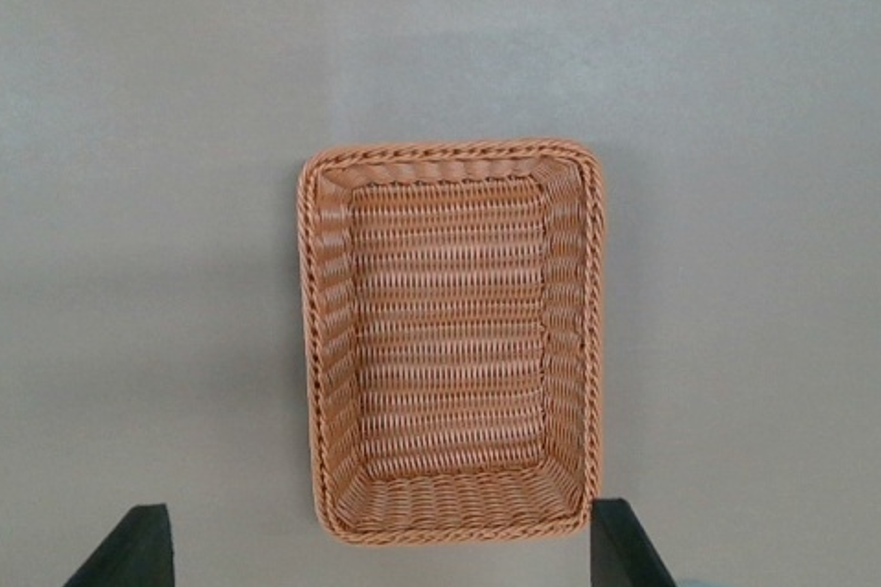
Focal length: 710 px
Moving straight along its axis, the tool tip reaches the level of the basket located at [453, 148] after 42 centimetres.
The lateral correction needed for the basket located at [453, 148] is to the right.
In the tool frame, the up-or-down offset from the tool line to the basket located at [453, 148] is 10 centimetres up.
